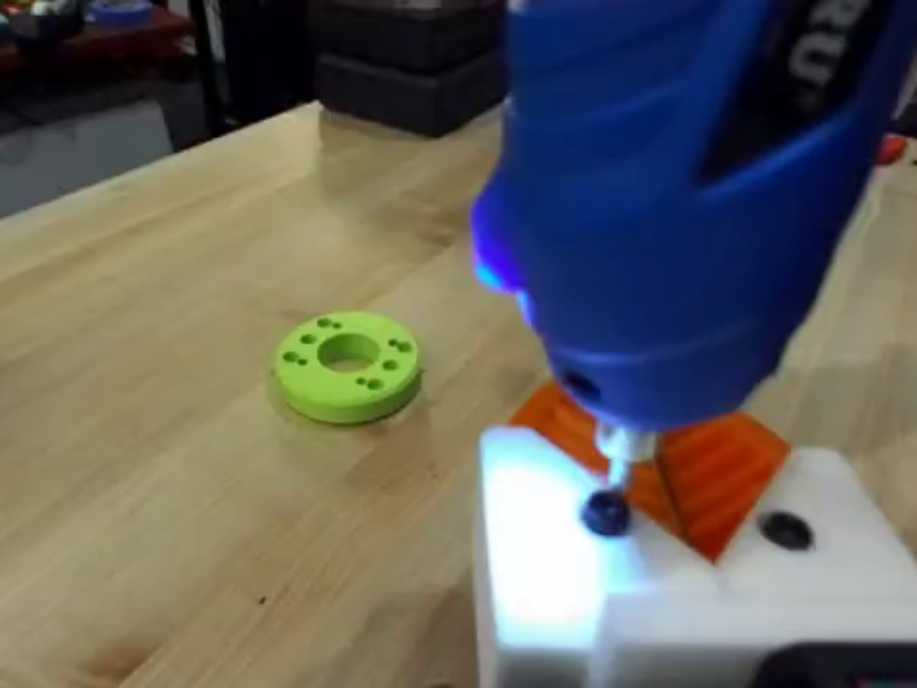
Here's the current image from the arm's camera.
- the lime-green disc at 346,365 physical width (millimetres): 86
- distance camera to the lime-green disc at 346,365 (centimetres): 44.1
